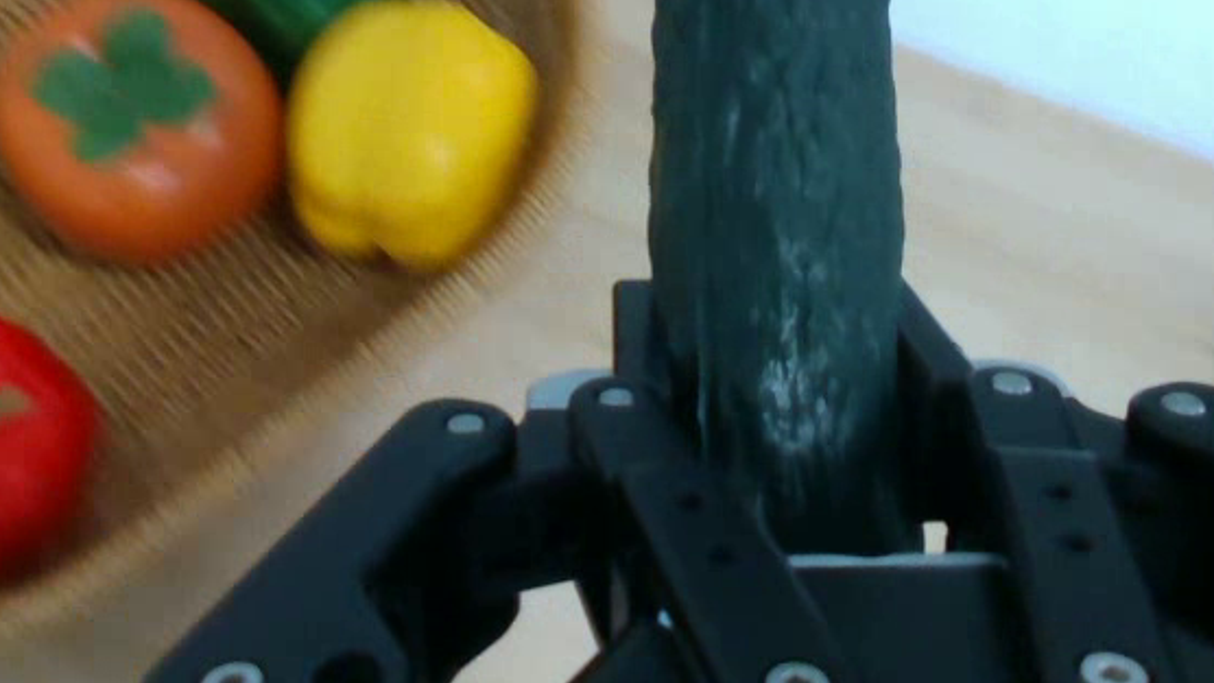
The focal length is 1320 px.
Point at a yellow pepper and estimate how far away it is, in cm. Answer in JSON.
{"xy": [409, 127], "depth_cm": 40.6}
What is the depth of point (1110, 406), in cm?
47.3
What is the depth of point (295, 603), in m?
0.112
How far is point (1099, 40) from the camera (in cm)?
54.7
